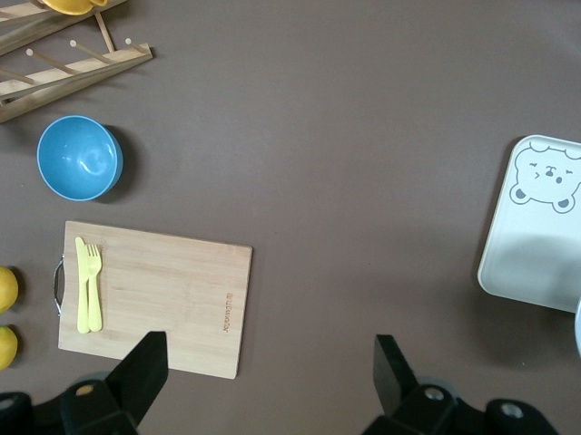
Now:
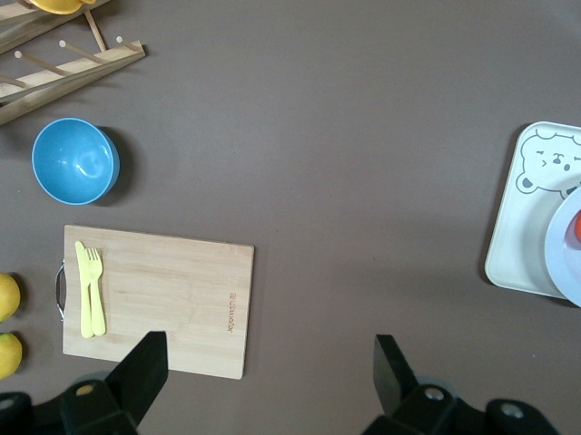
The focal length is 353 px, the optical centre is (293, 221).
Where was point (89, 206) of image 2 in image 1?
[91, 202]
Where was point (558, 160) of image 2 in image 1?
[551, 173]
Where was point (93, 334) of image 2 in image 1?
[90, 330]
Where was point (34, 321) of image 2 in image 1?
[31, 315]
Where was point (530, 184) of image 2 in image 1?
[523, 195]
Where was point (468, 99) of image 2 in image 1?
[465, 110]
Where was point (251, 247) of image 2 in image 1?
[249, 248]
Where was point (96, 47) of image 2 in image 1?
[105, 48]
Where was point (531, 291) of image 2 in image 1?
[522, 300]
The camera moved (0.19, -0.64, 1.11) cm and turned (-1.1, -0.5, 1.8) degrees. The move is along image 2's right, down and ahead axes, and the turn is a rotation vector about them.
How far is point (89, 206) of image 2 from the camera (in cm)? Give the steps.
In image 1: (91, 202)
Lens distortion: small
With the camera's turn undone = (91, 202) rotated by (1.1, 0.5, -1.8) degrees = (94, 202)
Disparity in x = 94 − 89 = 5 px, too small to triangulate
Estimated depth ≈ 60.6 cm
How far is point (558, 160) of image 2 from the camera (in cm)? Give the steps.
In image 1: (551, 173)
Lens distortion: small
With the camera's turn undone = (551, 173) rotated by (1.1, 0.5, -1.8) degrees = (555, 158)
Disparity in x = 555 − 558 = -3 px, too small to triangulate
Estimated depth ≈ 54.6 cm
